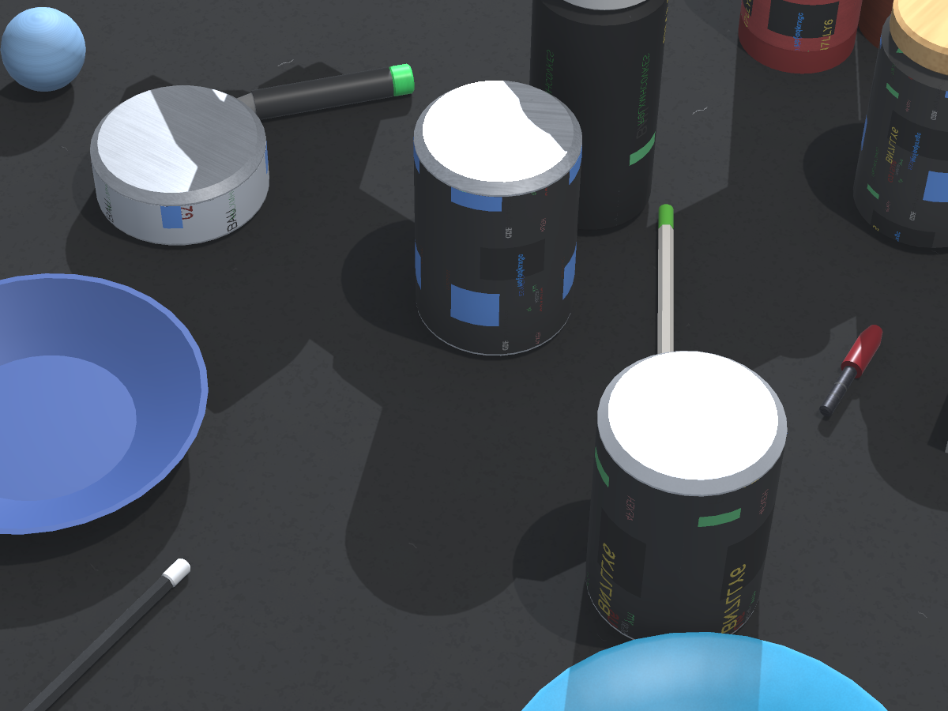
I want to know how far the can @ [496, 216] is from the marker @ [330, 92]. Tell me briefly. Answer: Estimated: 20.7 cm.
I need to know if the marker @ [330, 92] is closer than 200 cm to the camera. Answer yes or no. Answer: yes
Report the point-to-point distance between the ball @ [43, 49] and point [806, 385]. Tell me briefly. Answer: Approximately 41.8 cm.
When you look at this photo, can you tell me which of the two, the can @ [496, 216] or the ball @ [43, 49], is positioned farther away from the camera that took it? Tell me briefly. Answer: The ball is more distant.
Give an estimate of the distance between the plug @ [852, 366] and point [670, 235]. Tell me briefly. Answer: approx 11.7 cm
